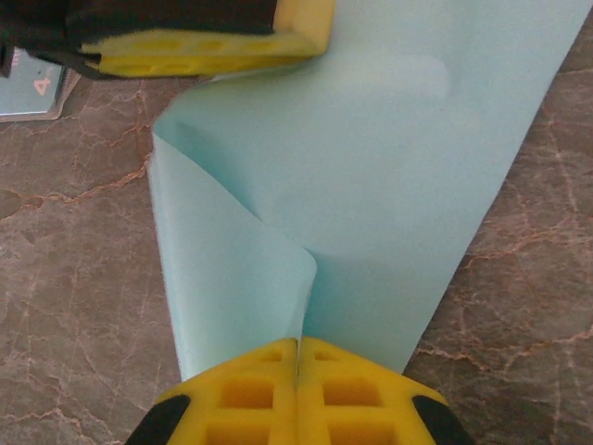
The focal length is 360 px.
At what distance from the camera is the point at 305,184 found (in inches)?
4.09

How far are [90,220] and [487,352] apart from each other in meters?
0.135

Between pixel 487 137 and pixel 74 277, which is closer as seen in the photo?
pixel 487 137

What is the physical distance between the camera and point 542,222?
8.2cm

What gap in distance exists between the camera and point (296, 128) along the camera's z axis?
0.107m

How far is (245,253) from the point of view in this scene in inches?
4.23

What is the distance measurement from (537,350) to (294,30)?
0.088 m

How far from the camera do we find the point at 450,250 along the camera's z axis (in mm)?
88

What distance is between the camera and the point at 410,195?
0.304 feet

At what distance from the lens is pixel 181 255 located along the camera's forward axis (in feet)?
0.378

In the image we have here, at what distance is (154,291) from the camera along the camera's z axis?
0.117 meters

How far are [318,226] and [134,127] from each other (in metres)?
0.084

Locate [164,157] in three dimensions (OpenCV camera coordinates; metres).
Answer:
(-0.047, -0.021, 0.124)

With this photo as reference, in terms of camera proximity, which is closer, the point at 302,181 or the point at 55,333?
the point at 302,181

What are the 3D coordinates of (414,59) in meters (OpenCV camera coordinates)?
(0.031, -0.043, 0.098)

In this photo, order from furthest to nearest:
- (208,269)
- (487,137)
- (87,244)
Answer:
(87,244) → (208,269) → (487,137)

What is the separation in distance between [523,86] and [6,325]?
0.190 meters

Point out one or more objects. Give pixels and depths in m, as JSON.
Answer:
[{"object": "paper", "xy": [390, 184], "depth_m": 0.095}]
